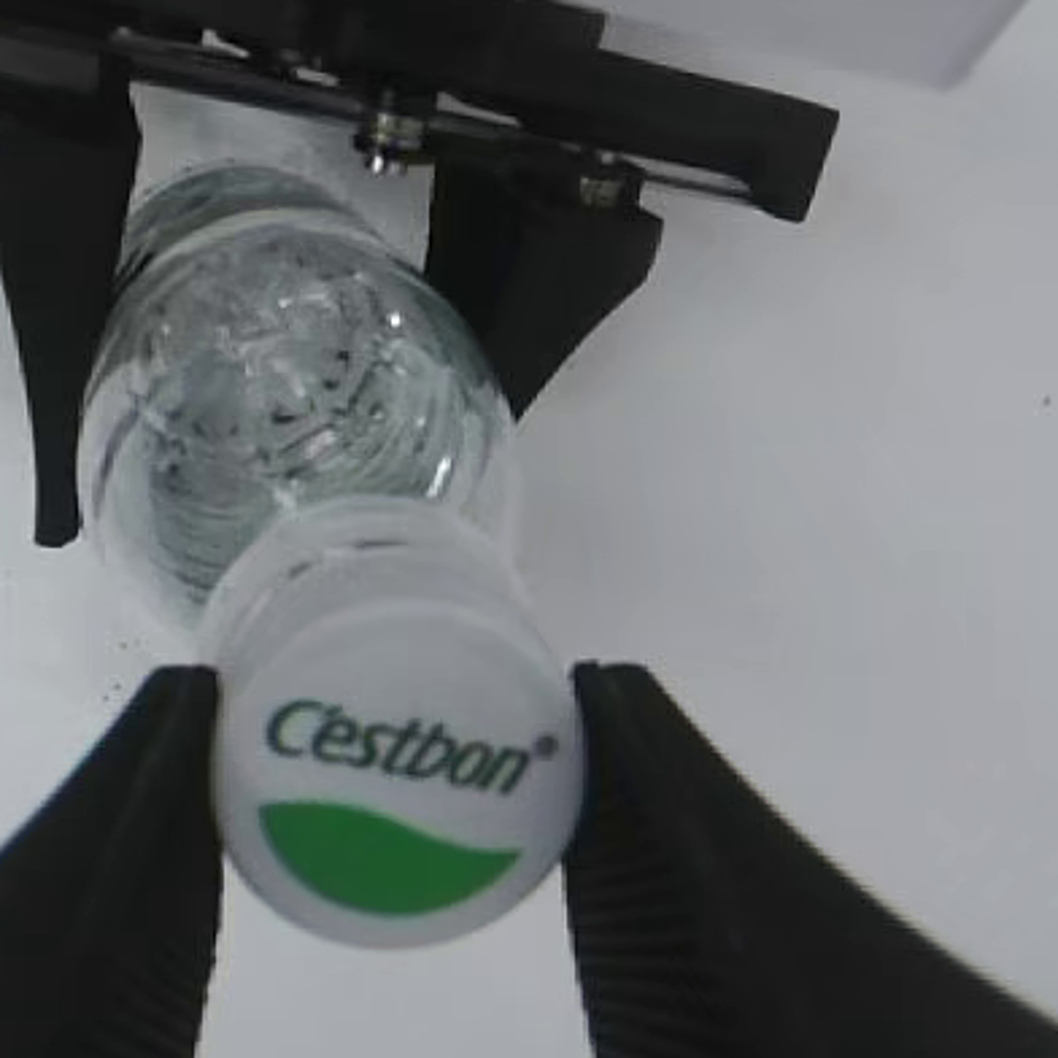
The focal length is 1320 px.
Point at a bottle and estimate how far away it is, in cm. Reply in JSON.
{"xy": [295, 465], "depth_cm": 17.0}
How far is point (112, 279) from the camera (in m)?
0.18
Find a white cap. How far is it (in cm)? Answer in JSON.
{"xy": [398, 735], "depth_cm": 10.4}
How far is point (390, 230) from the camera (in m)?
0.28
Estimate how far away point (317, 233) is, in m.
0.18
